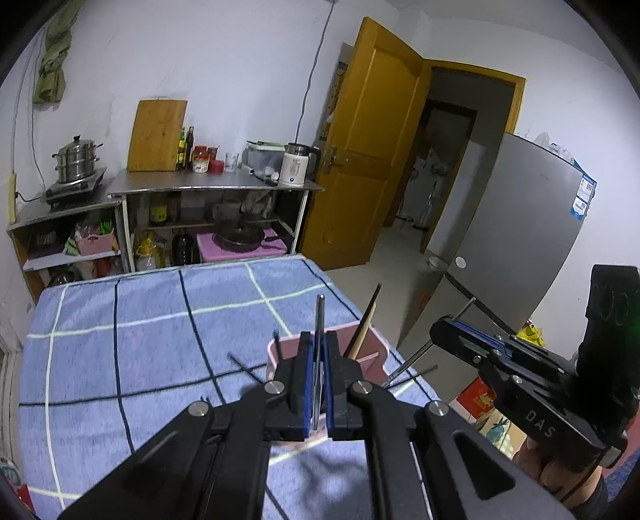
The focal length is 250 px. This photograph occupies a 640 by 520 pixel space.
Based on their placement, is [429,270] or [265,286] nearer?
[265,286]

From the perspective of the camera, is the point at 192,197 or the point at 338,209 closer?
the point at 192,197

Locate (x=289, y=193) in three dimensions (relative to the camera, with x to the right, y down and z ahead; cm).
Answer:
(-19.3, -57.6, 167.0)

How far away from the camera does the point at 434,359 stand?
4.047ft

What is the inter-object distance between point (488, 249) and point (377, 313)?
0.99 metres

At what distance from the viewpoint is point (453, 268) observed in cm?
106.4

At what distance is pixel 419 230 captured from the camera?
149.49 inches

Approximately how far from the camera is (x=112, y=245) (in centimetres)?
87.8

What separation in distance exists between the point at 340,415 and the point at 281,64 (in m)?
1.80

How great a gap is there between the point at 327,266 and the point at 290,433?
1.94 m

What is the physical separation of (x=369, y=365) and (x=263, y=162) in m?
1.36

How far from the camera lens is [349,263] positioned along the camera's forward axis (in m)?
2.16

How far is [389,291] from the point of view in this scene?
6.711 ft

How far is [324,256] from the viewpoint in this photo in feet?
6.27

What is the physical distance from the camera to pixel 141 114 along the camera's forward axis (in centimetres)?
90.0

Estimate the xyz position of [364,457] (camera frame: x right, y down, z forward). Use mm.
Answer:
(71, 269, 286)

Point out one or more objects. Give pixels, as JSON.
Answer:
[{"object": "metal chopstick", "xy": [319, 320]}]

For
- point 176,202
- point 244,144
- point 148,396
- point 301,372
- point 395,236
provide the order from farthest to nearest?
point 395,236 → point 244,144 → point 176,202 → point 148,396 → point 301,372
